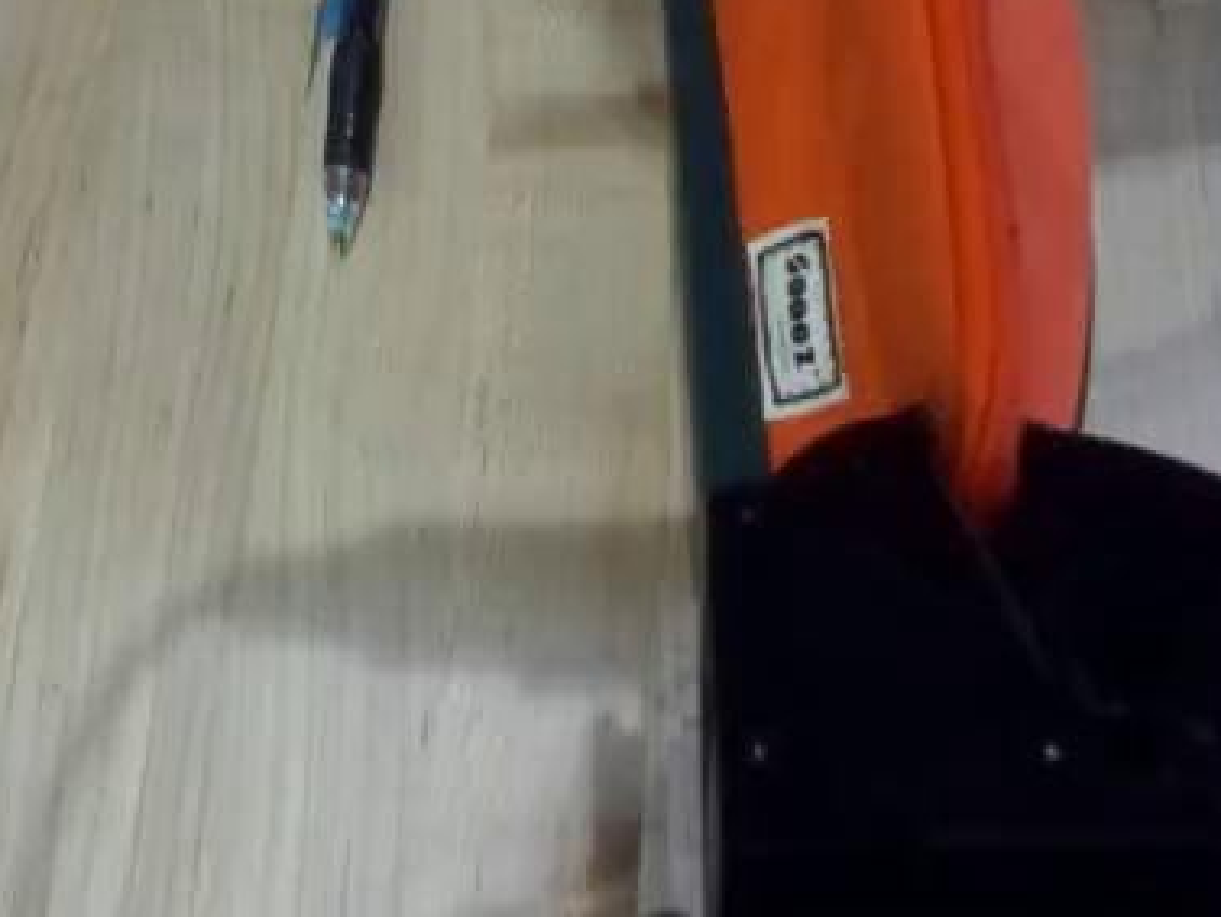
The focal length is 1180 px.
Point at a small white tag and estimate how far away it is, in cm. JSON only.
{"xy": [788, 254], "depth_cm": 22.9}
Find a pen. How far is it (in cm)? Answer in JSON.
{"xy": [354, 118], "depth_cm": 27.9}
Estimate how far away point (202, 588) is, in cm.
25.8
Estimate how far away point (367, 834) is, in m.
0.246
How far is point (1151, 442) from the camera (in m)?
0.272
